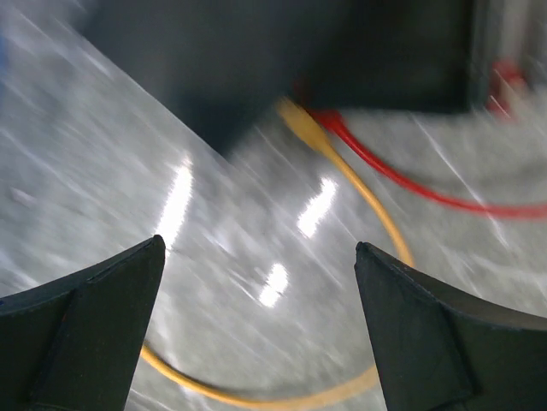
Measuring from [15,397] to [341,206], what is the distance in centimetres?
18.3

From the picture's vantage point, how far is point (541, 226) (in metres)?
0.230

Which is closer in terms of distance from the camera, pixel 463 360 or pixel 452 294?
pixel 463 360

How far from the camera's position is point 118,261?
113 millimetres

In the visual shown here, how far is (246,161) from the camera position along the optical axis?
0.674 feet

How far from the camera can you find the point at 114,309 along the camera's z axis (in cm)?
10.4

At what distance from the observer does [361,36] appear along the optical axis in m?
0.149

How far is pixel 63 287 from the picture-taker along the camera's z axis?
0.090 meters

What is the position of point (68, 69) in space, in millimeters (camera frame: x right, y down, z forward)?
(-113, -77, 184)

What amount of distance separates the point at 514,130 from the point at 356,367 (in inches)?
8.00

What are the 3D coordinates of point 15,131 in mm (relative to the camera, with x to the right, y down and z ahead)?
(-150, -45, 194)

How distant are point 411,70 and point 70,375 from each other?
164 millimetres

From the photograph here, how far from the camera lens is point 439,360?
0.074m

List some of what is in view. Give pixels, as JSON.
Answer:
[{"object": "yellow cable", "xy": [318, 141]}]

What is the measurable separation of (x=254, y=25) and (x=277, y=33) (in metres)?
0.012

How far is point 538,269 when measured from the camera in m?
0.241

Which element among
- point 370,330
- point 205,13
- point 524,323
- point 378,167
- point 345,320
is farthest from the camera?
point 345,320

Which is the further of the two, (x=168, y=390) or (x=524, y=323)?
(x=168, y=390)
